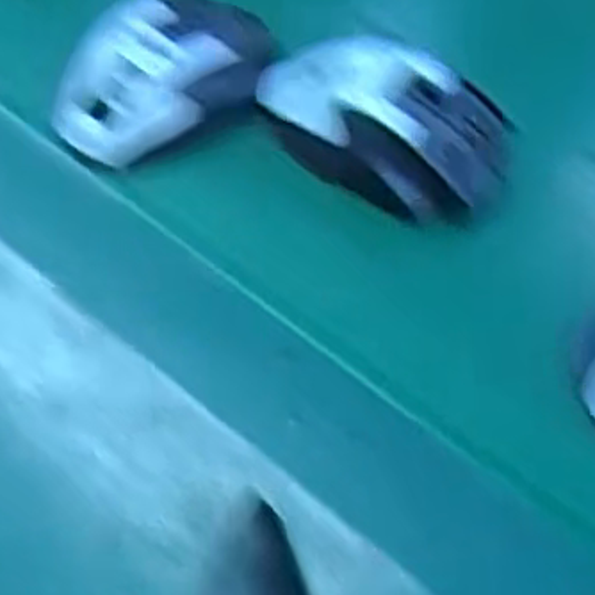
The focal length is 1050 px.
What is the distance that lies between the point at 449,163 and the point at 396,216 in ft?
0.11

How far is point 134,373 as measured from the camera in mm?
411

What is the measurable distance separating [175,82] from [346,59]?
0.266ft

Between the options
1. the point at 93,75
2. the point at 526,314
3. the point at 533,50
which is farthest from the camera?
the point at 533,50

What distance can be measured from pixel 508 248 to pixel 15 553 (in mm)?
235

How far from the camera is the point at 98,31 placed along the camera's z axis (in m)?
0.50

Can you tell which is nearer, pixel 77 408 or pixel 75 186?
pixel 77 408

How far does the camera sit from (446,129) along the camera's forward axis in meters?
0.47

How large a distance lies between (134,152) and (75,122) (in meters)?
0.03

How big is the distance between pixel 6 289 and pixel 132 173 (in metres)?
0.08

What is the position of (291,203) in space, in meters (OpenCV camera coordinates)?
(-0.003, -0.042, 0.473)

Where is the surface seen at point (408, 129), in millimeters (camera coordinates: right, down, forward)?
(49, -75, 461)

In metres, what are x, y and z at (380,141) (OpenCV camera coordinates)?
(0.037, -0.070, 0.469)

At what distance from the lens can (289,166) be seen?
18.98 inches

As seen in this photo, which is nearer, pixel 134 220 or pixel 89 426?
pixel 89 426

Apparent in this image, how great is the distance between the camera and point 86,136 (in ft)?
1.58

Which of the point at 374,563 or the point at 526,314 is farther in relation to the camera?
the point at 526,314

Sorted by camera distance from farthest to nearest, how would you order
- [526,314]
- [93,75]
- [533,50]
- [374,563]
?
[533,50]
[93,75]
[526,314]
[374,563]

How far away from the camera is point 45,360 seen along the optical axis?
0.41m

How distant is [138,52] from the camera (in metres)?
0.48

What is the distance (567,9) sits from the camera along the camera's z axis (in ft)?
2.29

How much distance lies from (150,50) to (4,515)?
0.22 metres

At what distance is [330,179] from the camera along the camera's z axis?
48.0 cm
